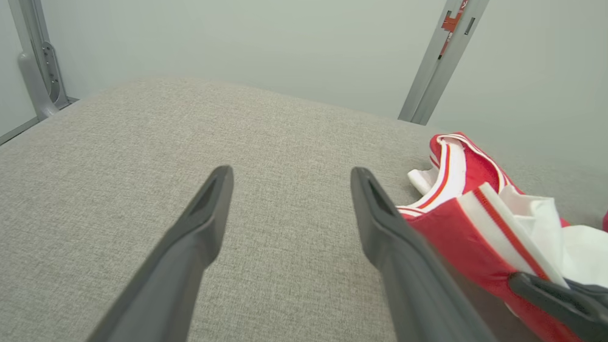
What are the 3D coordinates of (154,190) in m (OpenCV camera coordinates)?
(-0.124, 0.016, 0.237)

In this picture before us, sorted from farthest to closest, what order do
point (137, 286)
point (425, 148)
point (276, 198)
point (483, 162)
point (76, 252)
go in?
point (425, 148) → point (483, 162) → point (276, 198) → point (76, 252) → point (137, 286)

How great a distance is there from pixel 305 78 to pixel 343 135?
0.412m

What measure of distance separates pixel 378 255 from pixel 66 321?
181mm

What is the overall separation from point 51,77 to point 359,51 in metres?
0.857

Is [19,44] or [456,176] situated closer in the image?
[456,176]

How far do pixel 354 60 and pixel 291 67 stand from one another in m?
0.149

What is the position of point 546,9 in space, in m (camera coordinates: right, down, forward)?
(0.483, -0.322, 0.590)

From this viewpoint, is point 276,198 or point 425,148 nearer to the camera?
point 276,198

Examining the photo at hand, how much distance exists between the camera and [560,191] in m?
0.360

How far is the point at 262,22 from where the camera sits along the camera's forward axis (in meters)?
0.663

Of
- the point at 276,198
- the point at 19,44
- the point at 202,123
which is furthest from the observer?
the point at 19,44

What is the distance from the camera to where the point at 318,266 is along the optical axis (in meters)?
0.214

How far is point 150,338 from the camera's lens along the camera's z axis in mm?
55

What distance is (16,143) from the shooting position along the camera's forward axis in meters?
0.269

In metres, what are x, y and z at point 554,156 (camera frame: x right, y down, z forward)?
(0.629, -0.038, 0.770)

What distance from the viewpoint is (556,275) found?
0.138 meters

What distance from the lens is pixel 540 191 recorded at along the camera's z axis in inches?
13.74

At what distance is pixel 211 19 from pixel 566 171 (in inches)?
28.54

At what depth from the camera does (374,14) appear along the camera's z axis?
63.0cm

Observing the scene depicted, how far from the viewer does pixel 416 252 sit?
73 millimetres

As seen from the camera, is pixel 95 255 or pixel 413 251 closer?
pixel 413 251

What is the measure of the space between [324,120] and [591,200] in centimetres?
33.2
